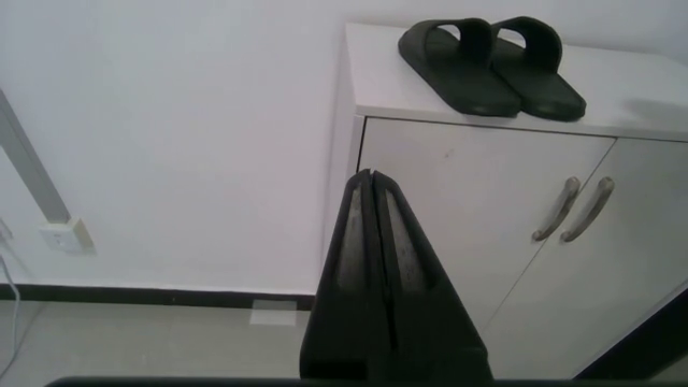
Query: Tell me the distance from the viewpoint to pixel <534, 43>. (Unit: centimeters) Digits only.
Result: 36.9
Query: How much distance separates the camera from pixel <469, 244>? (Unit: centimeters) Digits only.
Result: 39.9
Query: Distance of pixel <45, 153> from the lens? (Unit: centimeters) Digits only.
Result: 59.1
Query: How far is pixel <534, 43> to pixel <469, 244>? (Unit: centimeters) Digits only.
Result: 22.5
Query: Depth ordering question: pixel <210, 159> in front of pixel <407, 139> relative to the camera?
Result: No
Query: checking depth order, pixel <210, 302> or pixel <281, 92> nearer the camera?
Result: pixel <281, 92>
